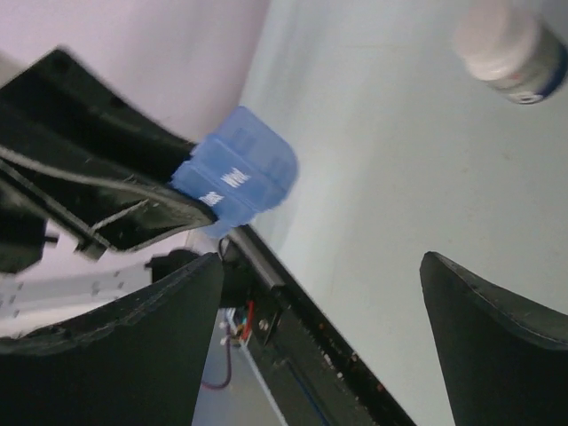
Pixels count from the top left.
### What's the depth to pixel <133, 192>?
Its depth is about 19.8 centimetres.

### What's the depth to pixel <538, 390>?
Its depth is about 6.3 centimetres.

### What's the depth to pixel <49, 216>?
Its depth is about 22.6 centimetres.

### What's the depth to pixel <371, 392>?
Its depth is about 39.3 centimetres.

